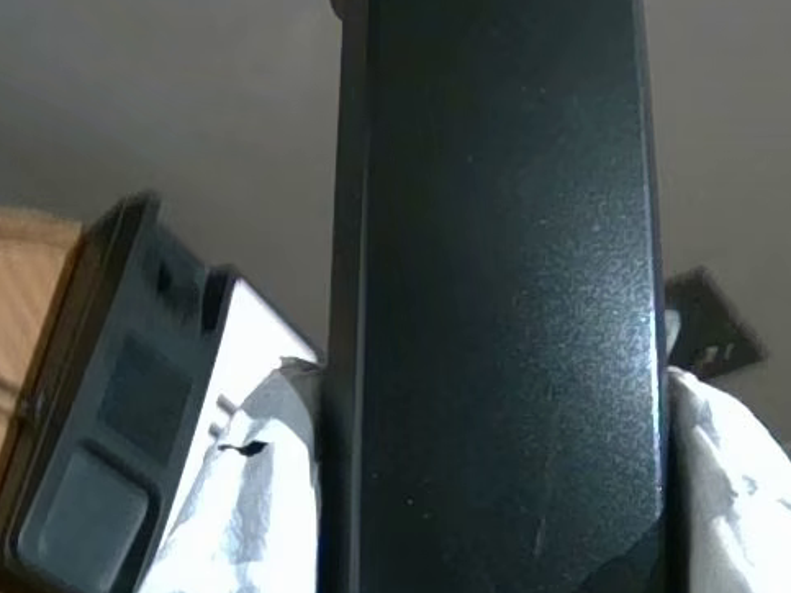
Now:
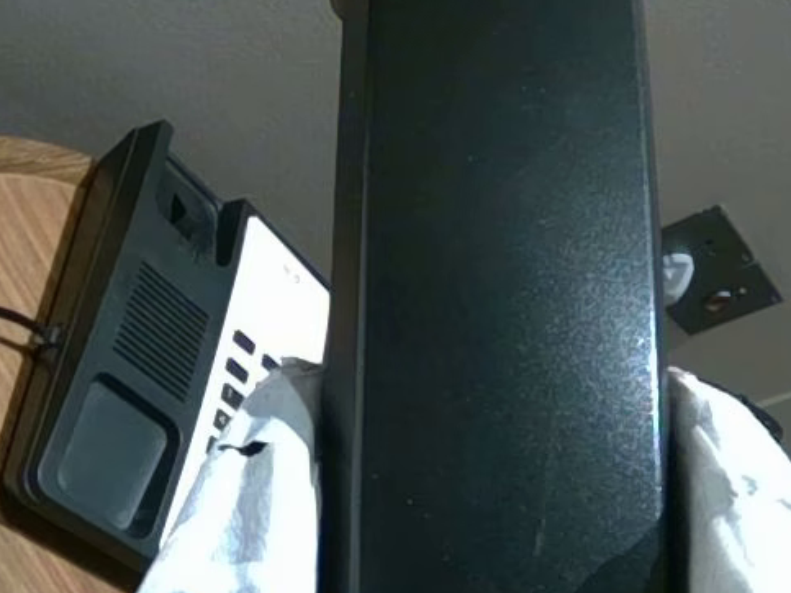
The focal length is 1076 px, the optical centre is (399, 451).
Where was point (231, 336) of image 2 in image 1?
[215, 401]
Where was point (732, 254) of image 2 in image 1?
[718, 313]
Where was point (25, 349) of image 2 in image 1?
[11, 415]
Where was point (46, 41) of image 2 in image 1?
[42, 112]
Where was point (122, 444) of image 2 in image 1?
[102, 510]
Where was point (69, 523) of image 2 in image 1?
[50, 587]
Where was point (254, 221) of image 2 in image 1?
[241, 286]
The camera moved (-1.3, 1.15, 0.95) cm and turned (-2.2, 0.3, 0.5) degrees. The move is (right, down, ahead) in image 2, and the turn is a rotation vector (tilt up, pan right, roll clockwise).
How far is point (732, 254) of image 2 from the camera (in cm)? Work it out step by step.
Same point in image 1: (718, 313)
Lens distortion: small
Without the rotation = (718, 313) rotated by (2.2, -0.3, -0.5) degrees = (712, 268)
Shift in x = 712 - 732 = -20 px
Pixels from centre = 712 - 399 = 313 px
Depth = (focal length * move right - pixels from centre * move ahead) / shift = (1076 * (-1.3) - 313 * 0.95) / (-20) = (-1398.8 - 297.35) / (-20) = -1696.15 / (-20) = 84.8 cm
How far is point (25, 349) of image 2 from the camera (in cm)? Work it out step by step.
Same point in image 1: (11, 415)
Lens distortion: small
Without the rotation = (11, 415) rotated by (2.2, -0.3, -0.5) degrees = (3, 377)
Shift in y = 377 - 349 = 28 px
Pixels from centre = 377 - 451 = -74 px
Depth = (focal length * move down - pixels from centre * move ahead) / shift = (1076 * 1.15 - (-74) * 0.95) / 28 = (1237.4 - (-70.3)) / 28 = 1307.7 / 28 = 46.7 cm
